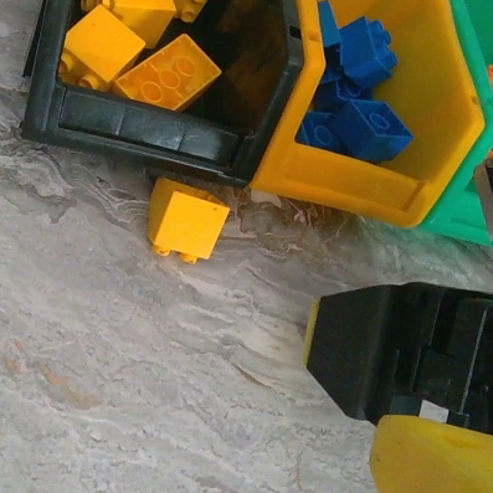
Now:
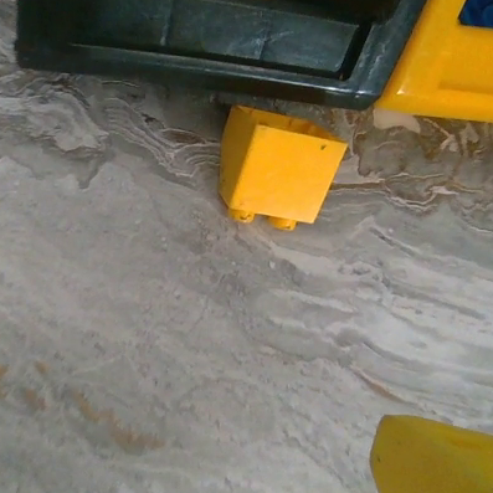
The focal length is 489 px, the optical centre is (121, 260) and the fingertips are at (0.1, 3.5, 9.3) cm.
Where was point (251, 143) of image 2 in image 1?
[169, 203]
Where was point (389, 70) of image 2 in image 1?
[255, 164]
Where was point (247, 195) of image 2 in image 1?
[165, 237]
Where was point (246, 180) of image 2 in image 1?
[165, 227]
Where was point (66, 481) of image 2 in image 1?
[33, 424]
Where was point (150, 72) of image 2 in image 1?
[107, 150]
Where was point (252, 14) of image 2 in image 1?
[174, 122]
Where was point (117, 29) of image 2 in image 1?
[89, 122]
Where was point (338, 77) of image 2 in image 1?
[225, 166]
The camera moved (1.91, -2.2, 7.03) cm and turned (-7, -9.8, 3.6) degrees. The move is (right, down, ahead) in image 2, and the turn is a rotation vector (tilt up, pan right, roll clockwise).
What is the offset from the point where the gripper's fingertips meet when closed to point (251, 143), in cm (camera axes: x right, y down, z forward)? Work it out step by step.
Same point in image 1: (169, 203)
Lens distortion: small
Corrected for the turn = (169, 203) rotated by (7, 9.8, -3.6) degrees = (252, 132)
Parallax in y = 132 - 143 = -11 px
Pixels from centre = 132 - 260 = -128 px
Depth = (focal length * move down - pixels from centre * move ahead) / parallax = (489 * (-2.2) - (-128) * 7.03) / (-11) = (-1075.8 - (-899.84)) / (-11) = -175.96 / (-11) = 16.0 cm
Right of the camera = (x - centre x) * depth / focal length = (251 - 121) * 16.0 / 489 = 4.3 cm
Down from the camera = (y - centre y) * depth / focal length = (143 - 260) * 16.0 / 489 = -3.8 cm
Offset = (right, down, depth) - fingertips = (4.3, -3.8, 16.0) - (0.1, 3.5, 9.3) = (4.2, -7.3, 6.7) cm
Is that point where the fingertips would close? no
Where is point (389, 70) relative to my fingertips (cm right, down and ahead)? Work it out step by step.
Same point in image 1: (255, 164)
Lens distortion: small
Corrected for the turn = (255, 164) rotated by (7, 9.8, -3.6) degrees = (348, 79)
Parallax in x = 348 - 389 = -41 px
Pixels from centre = 348 - 121 = 227 px
Depth = (focal length * move right - pixels from centre * move ahead) / parallax = (489 * 1.91 - 227 * 7.03) / (-41) = (933.99 - 1595.81) / (-41) = -661.82 / (-41) = 16.1 cm
Right of the camera: about 8.9 cm
Down from the camera: about -6.4 cm
Offset = (right, down, depth) - fingertips = (8.9, -6.4, 16.1) - (0.1, 3.5, 9.3) = (8.8, -9.9, 6.8) cm
Is that point where the fingertips would close? no
